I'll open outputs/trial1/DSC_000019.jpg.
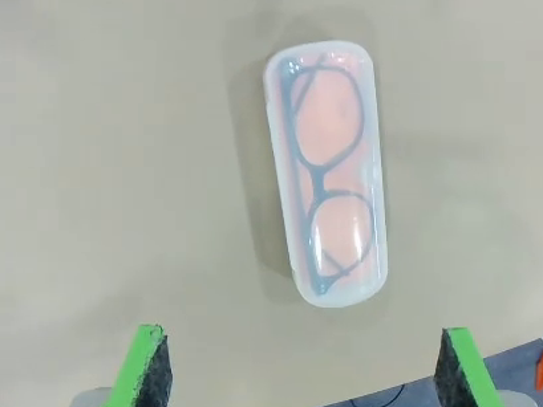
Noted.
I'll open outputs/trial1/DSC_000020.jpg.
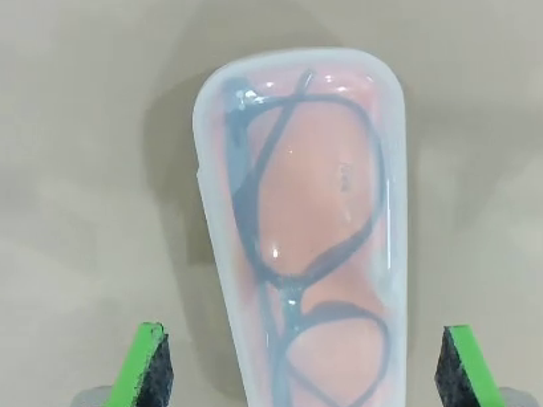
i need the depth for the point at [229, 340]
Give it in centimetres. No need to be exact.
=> About 19 centimeters.
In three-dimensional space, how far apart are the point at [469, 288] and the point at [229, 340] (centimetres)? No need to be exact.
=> About 10 centimeters.
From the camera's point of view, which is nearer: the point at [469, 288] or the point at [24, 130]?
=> The point at [24, 130].
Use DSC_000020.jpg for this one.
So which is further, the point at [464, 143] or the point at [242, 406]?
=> The point at [242, 406].
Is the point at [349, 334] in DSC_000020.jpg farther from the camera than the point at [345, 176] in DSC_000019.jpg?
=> No.
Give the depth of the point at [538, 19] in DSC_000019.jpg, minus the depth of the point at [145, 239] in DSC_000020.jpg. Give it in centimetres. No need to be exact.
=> 11 centimeters.
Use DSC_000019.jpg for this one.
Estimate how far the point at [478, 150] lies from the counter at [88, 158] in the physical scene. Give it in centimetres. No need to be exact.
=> About 25 centimeters.
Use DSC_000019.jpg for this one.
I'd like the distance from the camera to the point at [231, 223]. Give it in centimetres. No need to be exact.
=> About 30 centimeters.
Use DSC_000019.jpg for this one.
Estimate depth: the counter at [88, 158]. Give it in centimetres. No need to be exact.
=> About 27 centimeters.
